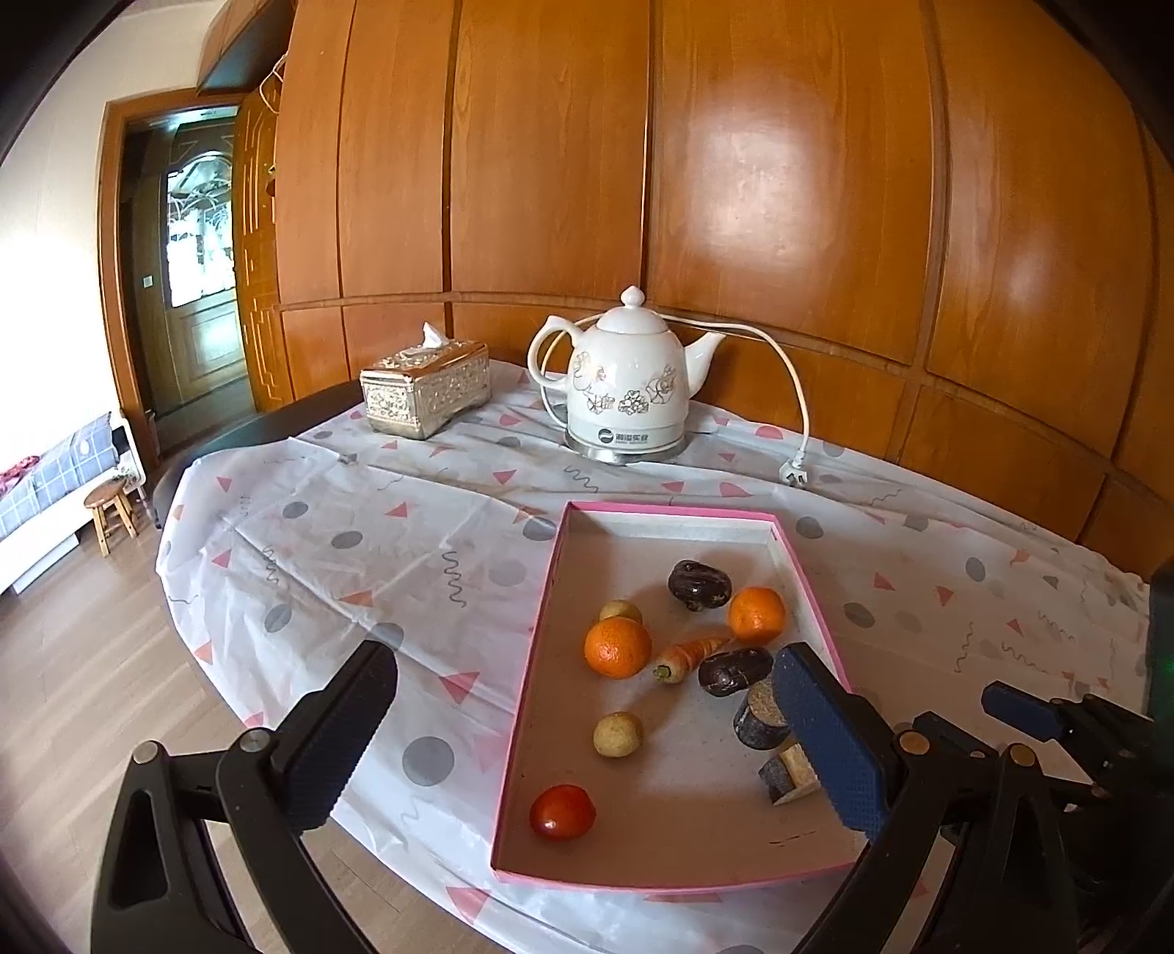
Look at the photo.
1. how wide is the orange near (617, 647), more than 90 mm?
No
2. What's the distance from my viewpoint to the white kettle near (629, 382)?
About 468 mm
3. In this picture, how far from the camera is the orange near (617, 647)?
About 244 mm
